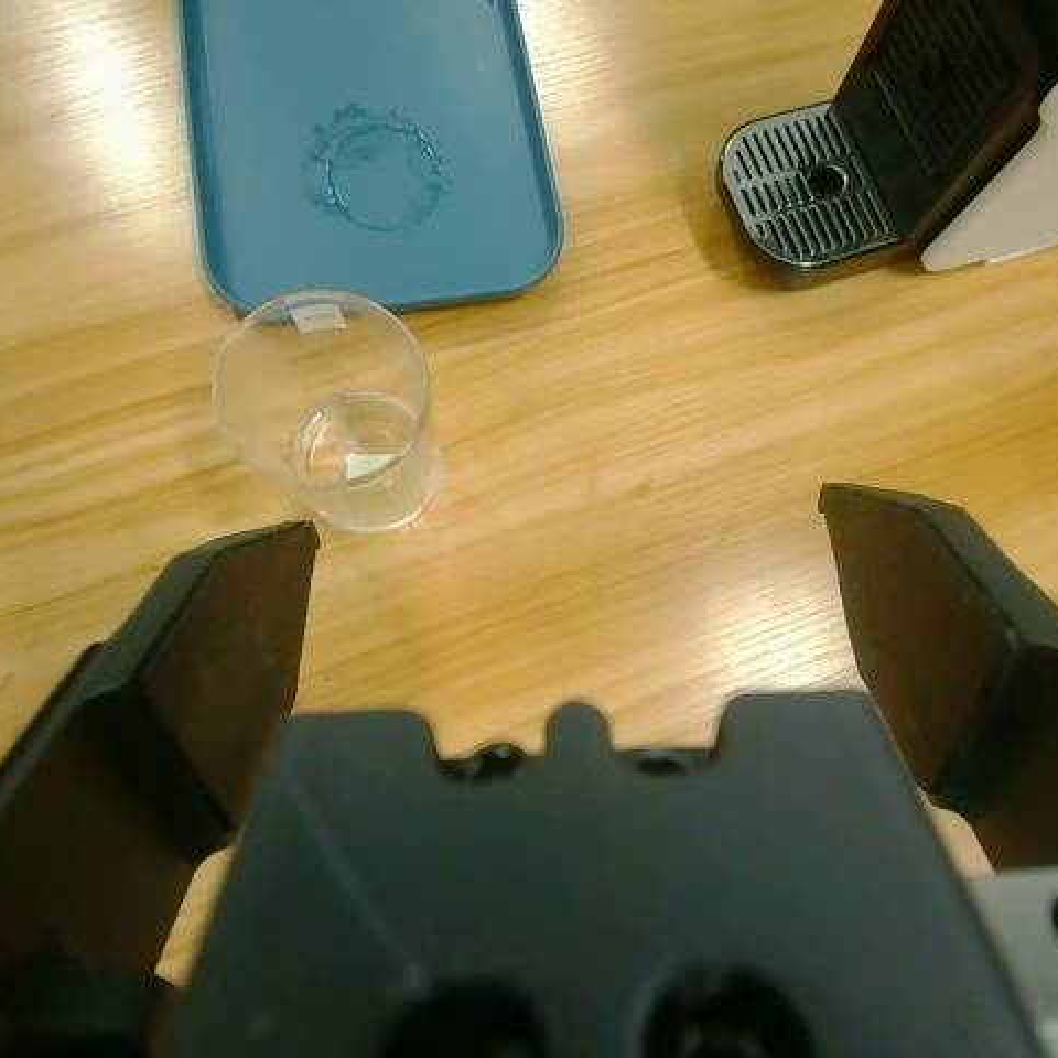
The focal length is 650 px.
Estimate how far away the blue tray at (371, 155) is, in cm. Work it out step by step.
True size: about 17.2 cm
Opposite edges: (192, 155), (547, 150)
Size in pixels = sqrt((547 - 192)^2 + (155 - 150)^2) = 355 px
Depth = focal length * true size / size in pixels = 650 * 17.2 / 355 = 31.5 cm
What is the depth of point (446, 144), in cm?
33.1
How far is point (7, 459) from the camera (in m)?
0.288
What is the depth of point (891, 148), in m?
0.305
